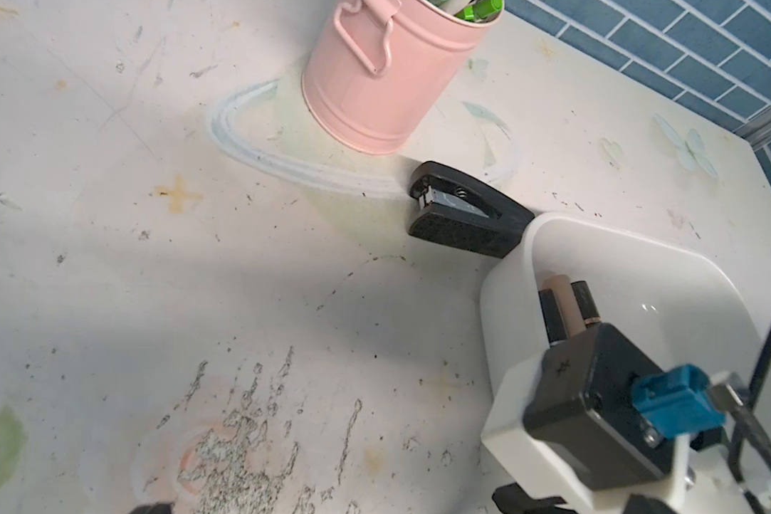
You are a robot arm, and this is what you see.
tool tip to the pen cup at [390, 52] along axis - 23.2 cm
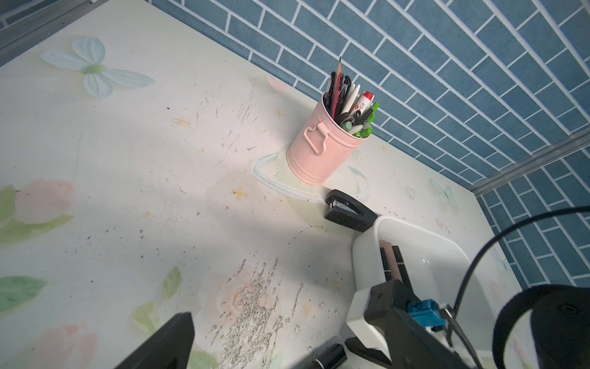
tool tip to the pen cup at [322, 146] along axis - 24.5 cm
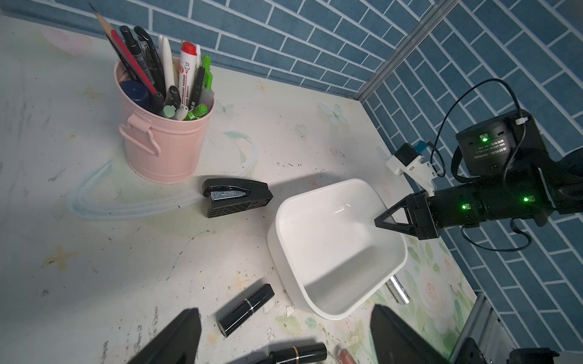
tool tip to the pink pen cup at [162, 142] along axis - 15.8 cm
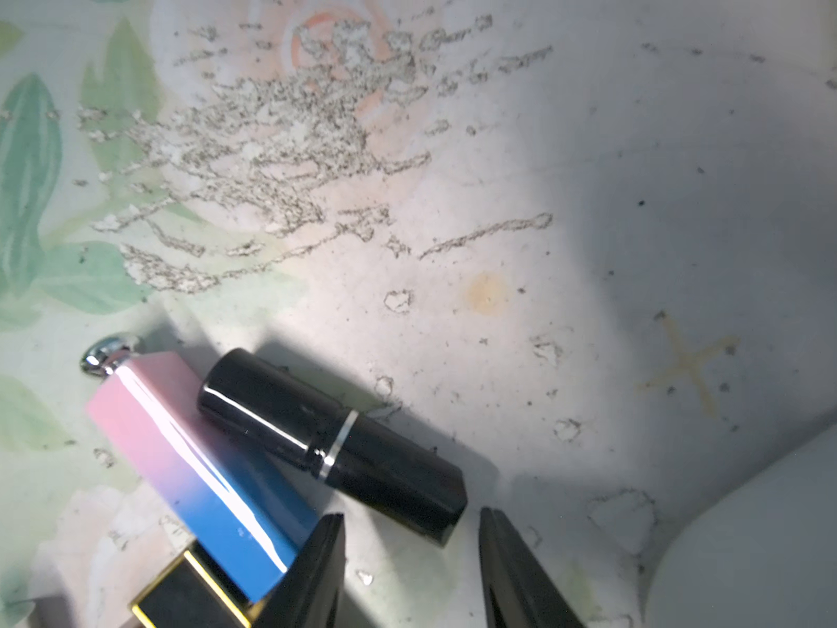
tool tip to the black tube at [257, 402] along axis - 1.4 cm
